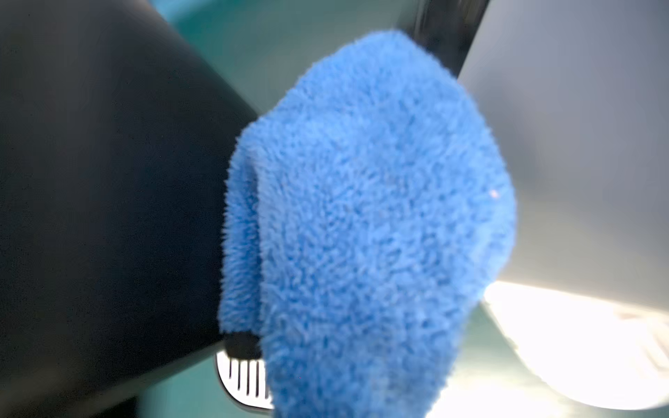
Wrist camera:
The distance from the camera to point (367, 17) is 23 centimeters.
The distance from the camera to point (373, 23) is 23 centimeters.
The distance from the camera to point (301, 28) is 25 centimeters.
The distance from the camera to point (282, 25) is 26 centimeters.
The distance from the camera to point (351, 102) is 6 centimeters.
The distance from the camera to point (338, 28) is 24 centimeters.
